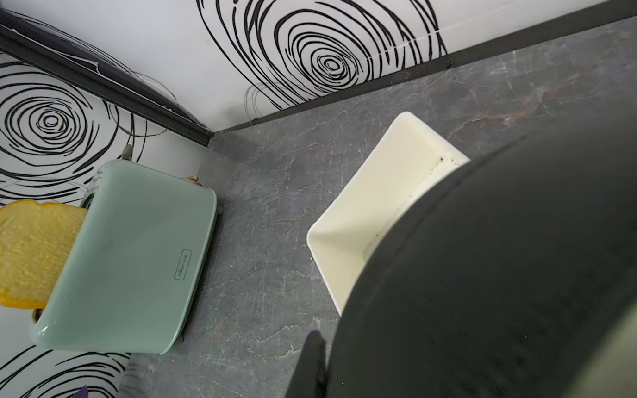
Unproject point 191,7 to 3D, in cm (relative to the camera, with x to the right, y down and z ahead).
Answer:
(-16.4, -23.5, 40.1)

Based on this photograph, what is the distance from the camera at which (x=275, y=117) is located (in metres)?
0.556

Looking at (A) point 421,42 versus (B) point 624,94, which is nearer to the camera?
(B) point 624,94

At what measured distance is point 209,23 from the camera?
0.419 metres

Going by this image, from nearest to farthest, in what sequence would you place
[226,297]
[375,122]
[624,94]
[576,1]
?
[624,94] → [576,1] → [375,122] → [226,297]

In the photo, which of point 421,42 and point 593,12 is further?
point 421,42

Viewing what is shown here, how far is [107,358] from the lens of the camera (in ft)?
2.000

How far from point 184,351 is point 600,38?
2.053 ft

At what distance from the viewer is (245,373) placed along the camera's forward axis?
1.341 ft

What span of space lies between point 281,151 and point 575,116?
0.385m

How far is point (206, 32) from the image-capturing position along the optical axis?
43.5 centimetres

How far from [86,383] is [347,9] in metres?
0.709

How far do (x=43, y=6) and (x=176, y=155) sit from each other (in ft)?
1.060

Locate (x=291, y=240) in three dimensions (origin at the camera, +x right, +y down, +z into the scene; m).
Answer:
(-0.033, 0.048, 0.413)

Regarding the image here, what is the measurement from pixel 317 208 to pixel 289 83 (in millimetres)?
204

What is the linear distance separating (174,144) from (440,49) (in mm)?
610

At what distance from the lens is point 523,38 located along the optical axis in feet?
0.862

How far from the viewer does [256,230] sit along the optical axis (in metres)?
0.480

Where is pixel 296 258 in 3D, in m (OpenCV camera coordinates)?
(-0.026, 0.067, 0.398)

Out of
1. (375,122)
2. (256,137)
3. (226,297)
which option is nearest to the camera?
(375,122)

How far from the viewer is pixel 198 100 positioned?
2.005 feet

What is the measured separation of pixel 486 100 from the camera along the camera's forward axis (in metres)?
0.278

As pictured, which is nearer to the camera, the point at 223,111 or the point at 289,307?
the point at 289,307
